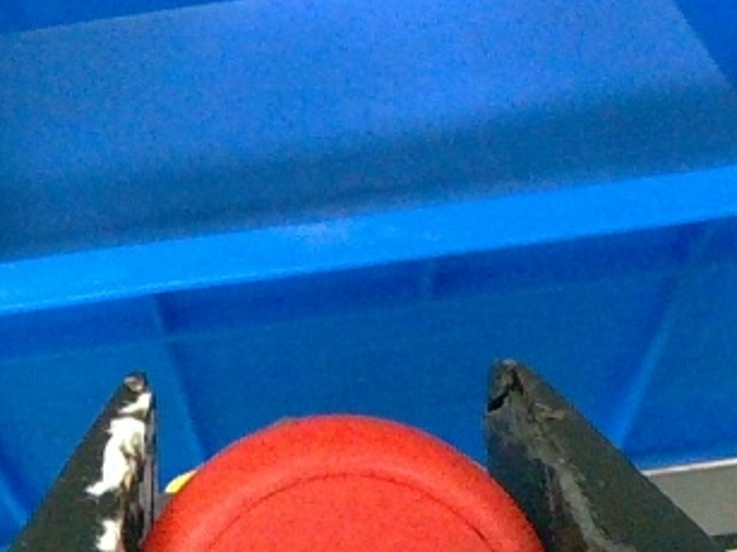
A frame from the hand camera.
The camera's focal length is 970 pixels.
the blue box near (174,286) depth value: 0.222 m
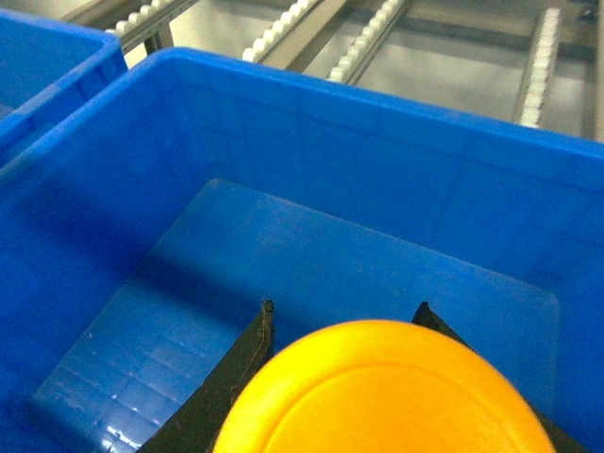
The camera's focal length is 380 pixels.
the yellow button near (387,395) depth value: 0.062 m
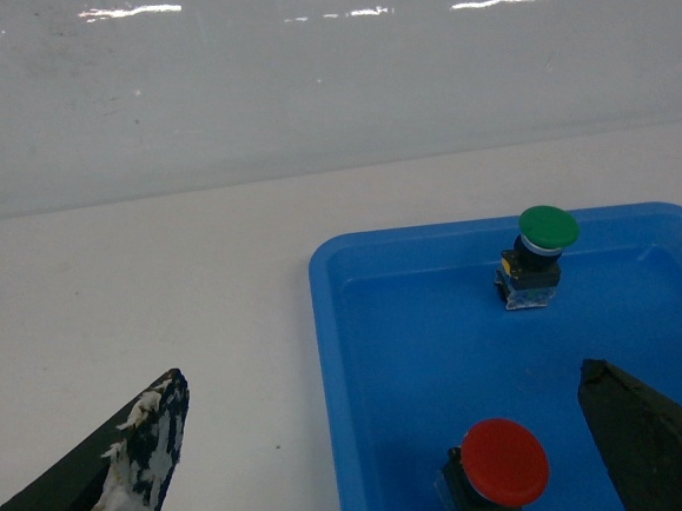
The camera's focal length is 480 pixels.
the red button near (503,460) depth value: 0.201 m
